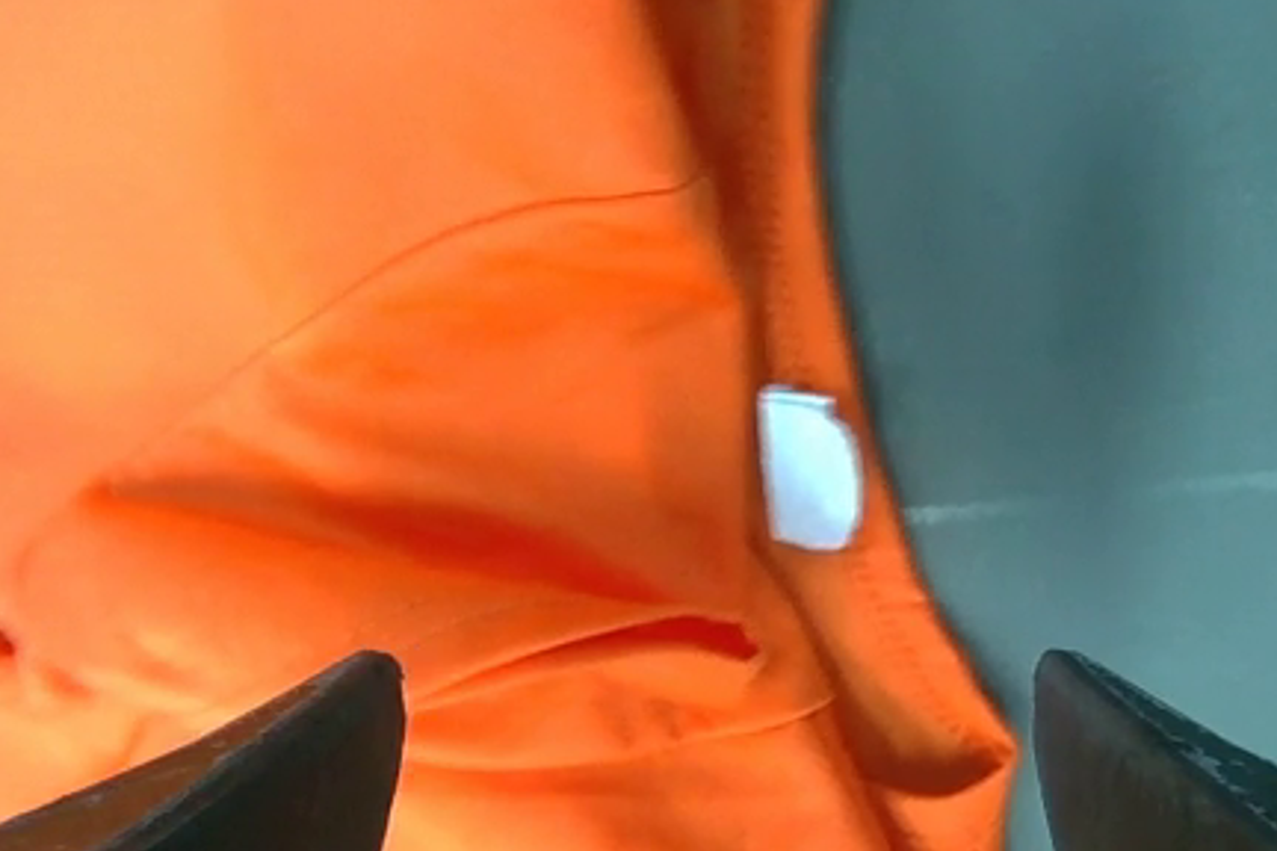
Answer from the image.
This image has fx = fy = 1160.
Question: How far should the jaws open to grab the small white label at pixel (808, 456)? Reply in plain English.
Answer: From the image, the width of the small white label at pixel (808, 456) is estimated at 1.7 centimetres.

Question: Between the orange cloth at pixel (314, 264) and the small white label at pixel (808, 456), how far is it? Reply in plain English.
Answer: The orange cloth at pixel (314, 264) lies at a distance from the small white label at pixel (808, 456) of about 9.8 centimetres.

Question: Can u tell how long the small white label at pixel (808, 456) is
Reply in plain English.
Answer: Judging from the image, the small white label at pixel (808, 456) is about 2.8 centimetres long.

